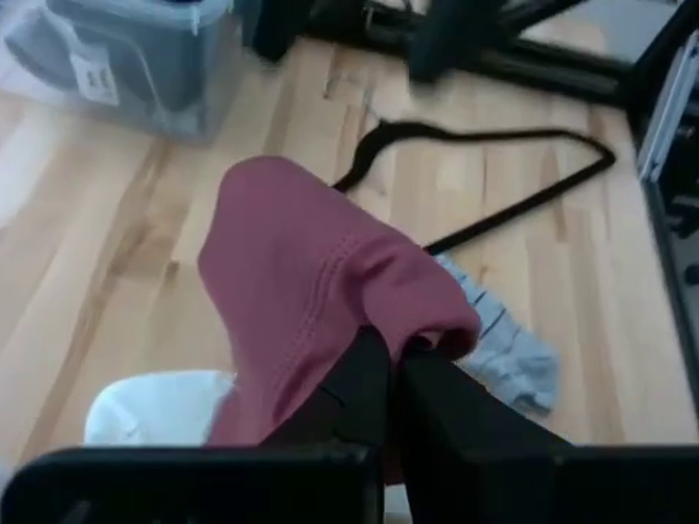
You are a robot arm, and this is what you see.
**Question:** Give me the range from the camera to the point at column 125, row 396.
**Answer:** Looks like 32.0 cm.

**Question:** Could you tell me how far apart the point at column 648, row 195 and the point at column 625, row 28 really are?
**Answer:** roughly 27.7 cm

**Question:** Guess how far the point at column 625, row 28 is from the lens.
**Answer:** Around 64.3 cm.

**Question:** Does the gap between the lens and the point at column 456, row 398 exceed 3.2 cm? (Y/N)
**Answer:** Y

